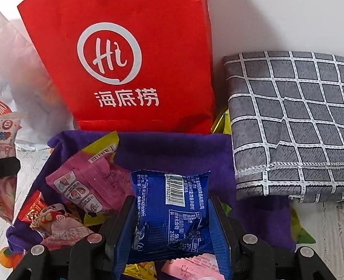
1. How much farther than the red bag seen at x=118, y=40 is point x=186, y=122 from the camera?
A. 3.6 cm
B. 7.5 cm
B.
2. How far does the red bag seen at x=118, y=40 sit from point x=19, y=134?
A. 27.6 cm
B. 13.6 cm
A.
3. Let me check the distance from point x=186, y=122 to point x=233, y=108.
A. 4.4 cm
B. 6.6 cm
B.
